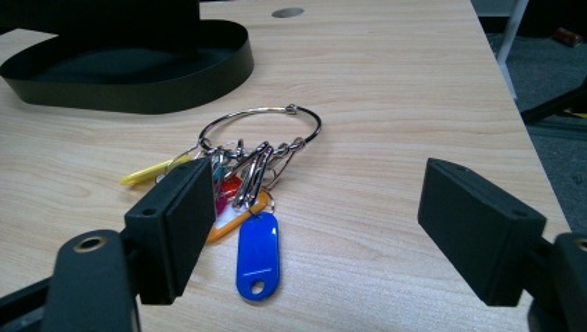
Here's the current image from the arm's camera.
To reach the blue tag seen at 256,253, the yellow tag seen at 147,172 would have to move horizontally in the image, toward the right.
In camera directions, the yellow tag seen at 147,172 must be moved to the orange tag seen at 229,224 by 6 centimeters to the right, 3 centimeters down and 3 centimeters back.
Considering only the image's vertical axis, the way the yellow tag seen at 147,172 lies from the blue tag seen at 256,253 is up.
